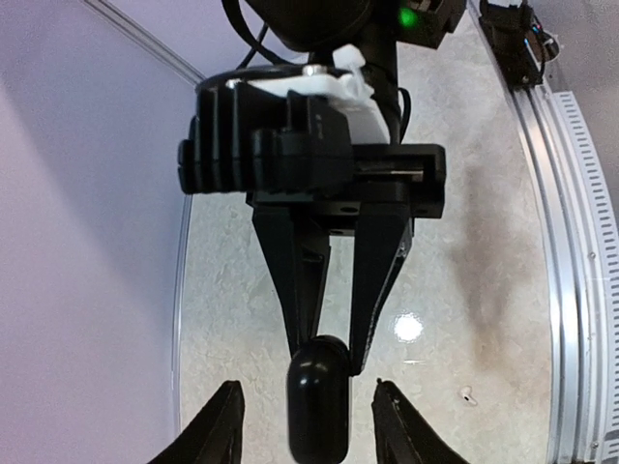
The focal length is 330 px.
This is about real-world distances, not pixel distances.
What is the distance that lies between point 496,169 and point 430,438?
1.610 feet

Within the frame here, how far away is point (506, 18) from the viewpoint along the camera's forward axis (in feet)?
1.23

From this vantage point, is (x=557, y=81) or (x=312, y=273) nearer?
(x=312, y=273)

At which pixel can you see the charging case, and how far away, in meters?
[318, 407], 0.121 meters

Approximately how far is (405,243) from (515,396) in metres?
0.39

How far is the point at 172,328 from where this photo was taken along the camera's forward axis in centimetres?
69.6

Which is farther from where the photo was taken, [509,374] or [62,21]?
[62,21]

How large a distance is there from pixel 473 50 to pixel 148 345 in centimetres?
90.0

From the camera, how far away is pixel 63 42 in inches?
19.48

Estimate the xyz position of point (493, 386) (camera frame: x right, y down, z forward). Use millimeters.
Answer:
(259, 220, 371)

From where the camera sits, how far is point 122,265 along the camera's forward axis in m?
0.61

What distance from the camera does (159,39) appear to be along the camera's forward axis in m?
0.71

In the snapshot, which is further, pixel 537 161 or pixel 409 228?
pixel 537 161

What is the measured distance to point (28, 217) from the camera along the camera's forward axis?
17.26 inches

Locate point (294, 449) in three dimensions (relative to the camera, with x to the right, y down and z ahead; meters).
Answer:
(-0.005, 0.097, 0.122)

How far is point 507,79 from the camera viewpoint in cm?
46.3

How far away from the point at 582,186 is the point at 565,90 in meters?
0.18

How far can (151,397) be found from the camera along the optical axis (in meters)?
0.60
